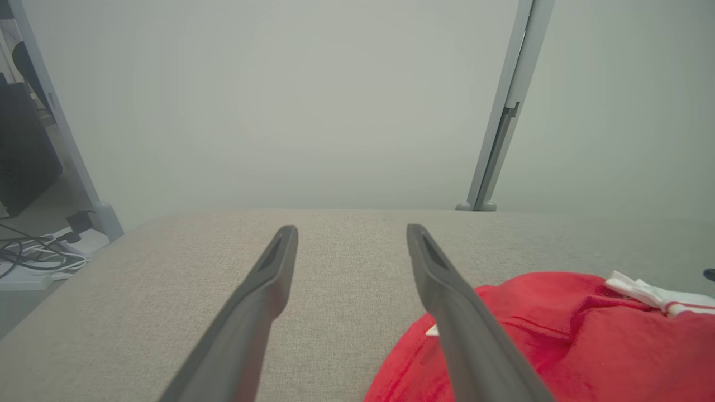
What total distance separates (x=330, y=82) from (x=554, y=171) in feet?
2.02

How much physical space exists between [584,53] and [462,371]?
79.3cm

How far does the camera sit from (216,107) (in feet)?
1.93

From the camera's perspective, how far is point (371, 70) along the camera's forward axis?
1.881ft

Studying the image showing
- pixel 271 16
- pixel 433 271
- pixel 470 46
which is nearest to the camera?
pixel 433 271

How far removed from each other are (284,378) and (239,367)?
17.0cm

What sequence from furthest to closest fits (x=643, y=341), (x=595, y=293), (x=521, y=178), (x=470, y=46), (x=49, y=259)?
1. (x=49, y=259)
2. (x=521, y=178)
3. (x=470, y=46)
4. (x=595, y=293)
5. (x=643, y=341)

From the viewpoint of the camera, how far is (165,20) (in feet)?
1.64

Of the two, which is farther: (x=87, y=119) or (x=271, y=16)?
(x=87, y=119)

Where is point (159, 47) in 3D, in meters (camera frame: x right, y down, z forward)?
(-0.388, -0.329, 0.521)

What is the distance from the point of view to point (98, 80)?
54.0 centimetres

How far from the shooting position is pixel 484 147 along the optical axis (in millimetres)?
678

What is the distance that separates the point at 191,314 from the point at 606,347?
0.33 m

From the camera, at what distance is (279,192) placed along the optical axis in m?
0.70

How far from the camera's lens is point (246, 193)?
2.285 ft

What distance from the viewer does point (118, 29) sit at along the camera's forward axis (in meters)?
0.50

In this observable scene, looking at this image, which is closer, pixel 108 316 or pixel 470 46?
pixel 108 316

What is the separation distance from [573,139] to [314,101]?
642 millimetres

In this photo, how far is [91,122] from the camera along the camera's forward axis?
58.1 centimetres

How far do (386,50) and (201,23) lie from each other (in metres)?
0.36

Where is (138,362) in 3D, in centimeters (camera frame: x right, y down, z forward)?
(-17.3, 11.8, 21.0)

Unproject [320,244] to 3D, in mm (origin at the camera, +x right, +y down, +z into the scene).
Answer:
(-46, 39, 348)

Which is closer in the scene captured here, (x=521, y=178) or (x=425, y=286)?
(x=425, y=286)
